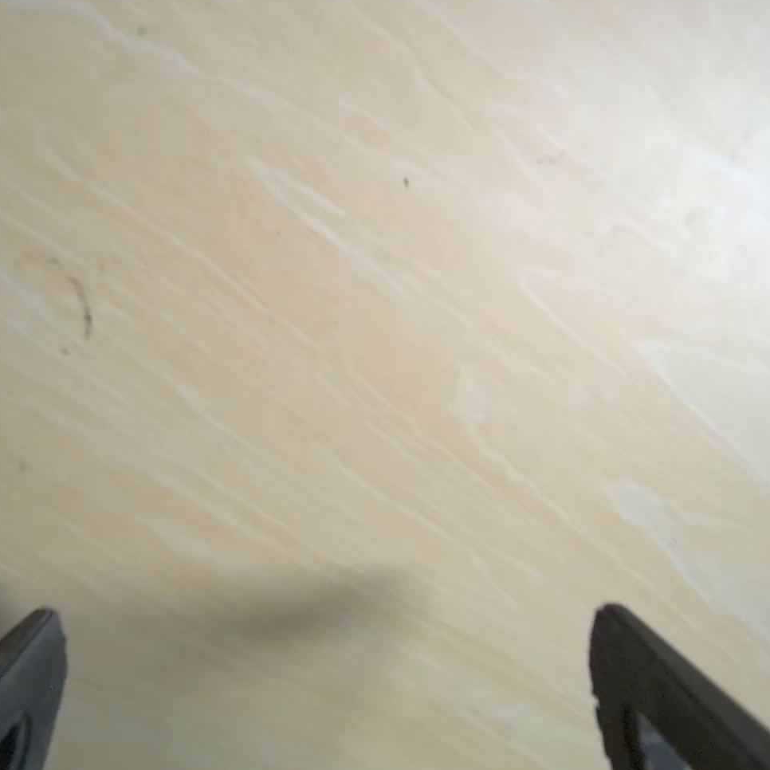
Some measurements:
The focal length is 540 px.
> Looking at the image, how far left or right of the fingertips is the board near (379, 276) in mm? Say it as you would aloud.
Right by fourteen millimetres
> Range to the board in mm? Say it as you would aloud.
One hundred thirty millimetres
